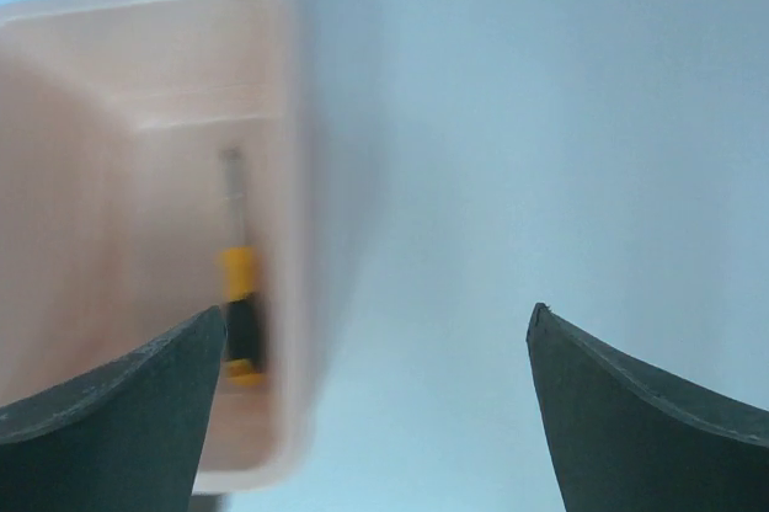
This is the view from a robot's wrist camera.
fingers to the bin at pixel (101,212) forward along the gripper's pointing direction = 0.22 meters
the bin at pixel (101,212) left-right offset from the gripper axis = 0.23 meters to the left
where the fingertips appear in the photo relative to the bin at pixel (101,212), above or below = below
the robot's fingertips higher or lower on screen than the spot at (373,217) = lower
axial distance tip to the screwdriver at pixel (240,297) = 0.15 meters
